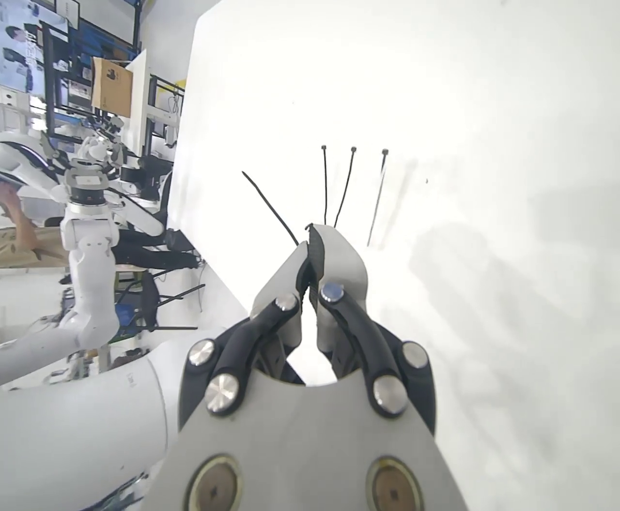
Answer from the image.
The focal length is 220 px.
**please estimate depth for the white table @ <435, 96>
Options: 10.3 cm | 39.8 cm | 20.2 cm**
20.2 cm

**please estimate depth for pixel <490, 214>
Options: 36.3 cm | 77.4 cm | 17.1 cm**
17.1 cm

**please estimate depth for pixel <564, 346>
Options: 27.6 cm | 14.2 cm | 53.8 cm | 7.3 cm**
14.2 cm

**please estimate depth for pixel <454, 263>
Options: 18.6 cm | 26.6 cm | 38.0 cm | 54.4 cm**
18.6 cm

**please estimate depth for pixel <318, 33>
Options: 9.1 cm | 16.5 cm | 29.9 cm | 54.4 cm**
29.9 cm

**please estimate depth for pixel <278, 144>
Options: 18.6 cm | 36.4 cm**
36.4 cm

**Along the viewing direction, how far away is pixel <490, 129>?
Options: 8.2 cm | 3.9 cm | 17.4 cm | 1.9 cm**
17.4 cm

